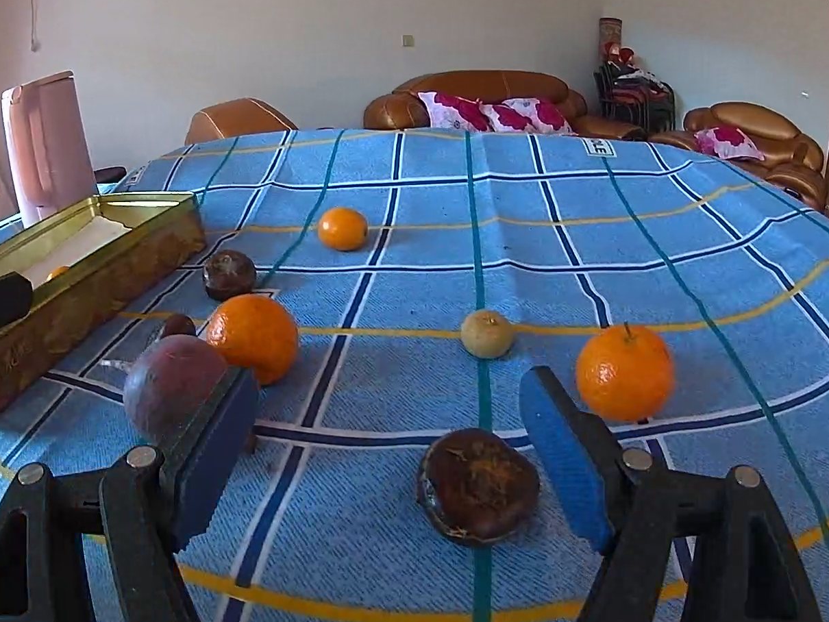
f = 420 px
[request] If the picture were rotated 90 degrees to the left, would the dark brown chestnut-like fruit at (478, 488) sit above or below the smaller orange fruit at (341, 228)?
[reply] above
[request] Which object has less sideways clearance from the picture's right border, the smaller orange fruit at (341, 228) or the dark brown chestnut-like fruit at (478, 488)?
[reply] the dark brown chestnut-like fruit
